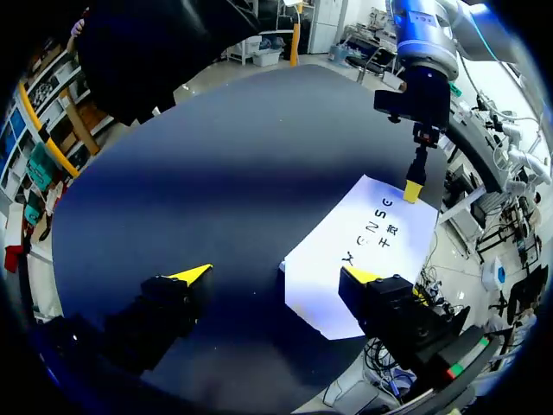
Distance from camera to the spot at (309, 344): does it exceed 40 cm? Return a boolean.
false

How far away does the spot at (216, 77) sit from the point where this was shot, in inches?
It's roughly 80.3 in from the lens.

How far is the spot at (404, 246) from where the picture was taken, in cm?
23.1 cm.

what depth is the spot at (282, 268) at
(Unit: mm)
Estimated at 231 mm.

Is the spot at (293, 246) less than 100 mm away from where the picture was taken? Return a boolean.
false

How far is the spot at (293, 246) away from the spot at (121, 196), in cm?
roughly 34.0 cm

